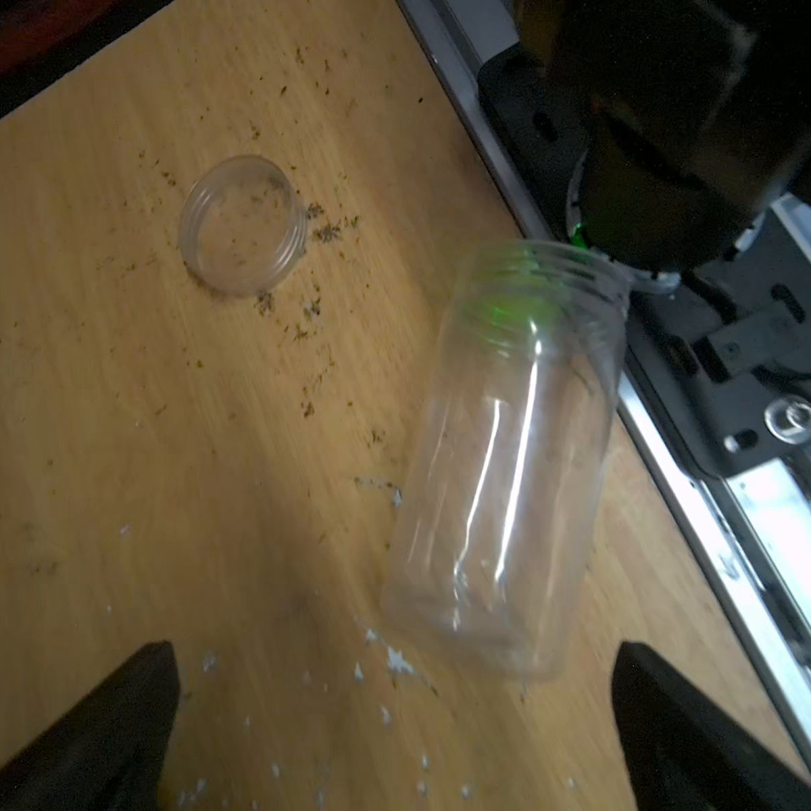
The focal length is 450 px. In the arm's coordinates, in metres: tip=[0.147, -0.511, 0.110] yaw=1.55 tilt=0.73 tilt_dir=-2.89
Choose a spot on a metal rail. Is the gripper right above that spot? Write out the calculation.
Metal rail: at (775, 534)
Where the gripper would land: (442, 598)
Gap right in the image ≈ 0.122 m
Gap up in the image ≈ 0.025 m
Image right, in the arm's axes = (cos(yaw), sin(yaw)) = (cos(1.55), sin(1.55)) = (0.021, 1.000)
Image up, in the arm's axes = (-sin(yaw), cos(yaw)) = (-1.000, 0.021)
Move = gap right * image right + gap up * image up = 0.122 * (0.021, 1.000) + 0.025 * (-1.000, 0.021) = (-0.022, 0.123) m
Goal = tip + move = (0.147, -0.511) + (-0.022, 0.123) = (0.125, -0.388) m
Length of the move = sqrt((-0.022)^2 + 0.123^2) = 0.125 m
Lined up (within 0.02 m)? 0.125 >= 0.02, so no
